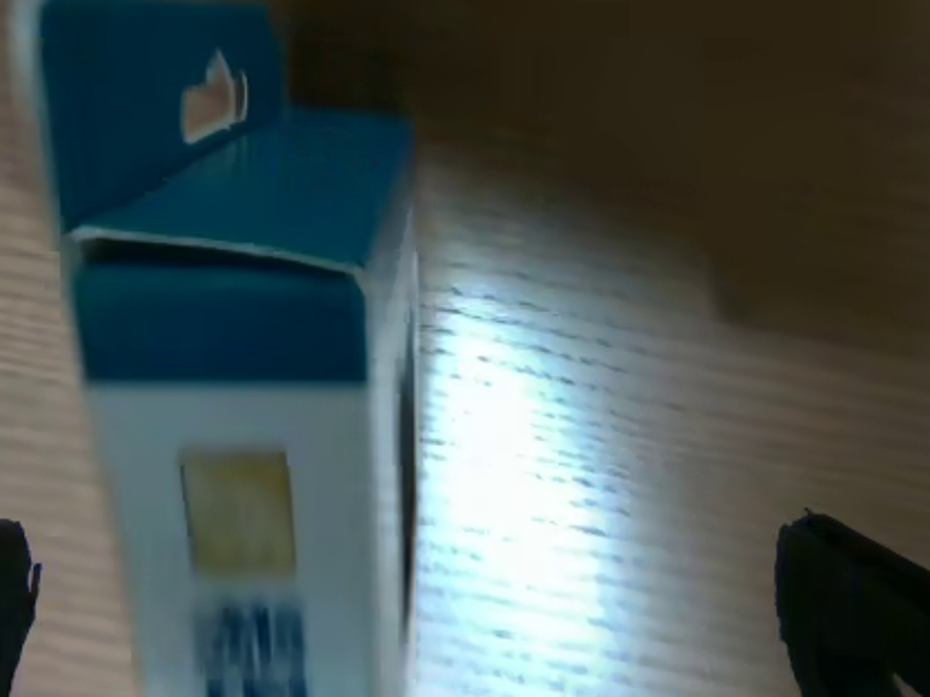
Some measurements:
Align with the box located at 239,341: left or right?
left
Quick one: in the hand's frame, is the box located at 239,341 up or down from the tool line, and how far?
49mm up
